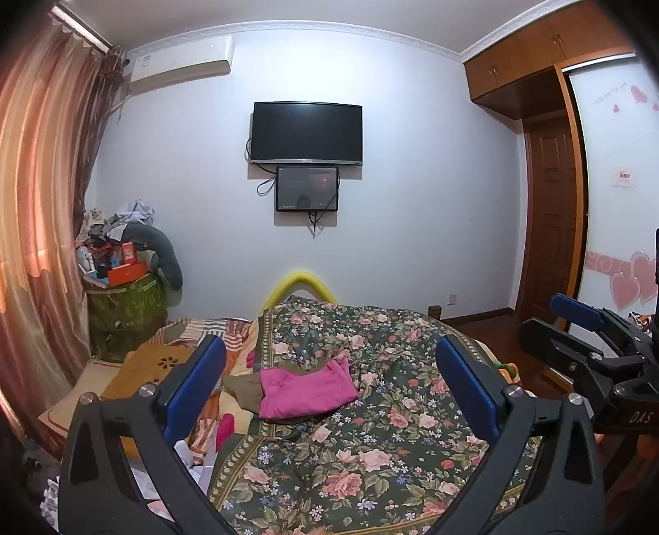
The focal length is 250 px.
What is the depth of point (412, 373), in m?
0.602
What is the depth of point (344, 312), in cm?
100.3
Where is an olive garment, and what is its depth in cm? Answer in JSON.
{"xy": [242, 389], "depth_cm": 58.3}
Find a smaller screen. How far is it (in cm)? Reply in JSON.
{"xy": [307, 188], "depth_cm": 154.6}
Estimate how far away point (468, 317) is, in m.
2.100
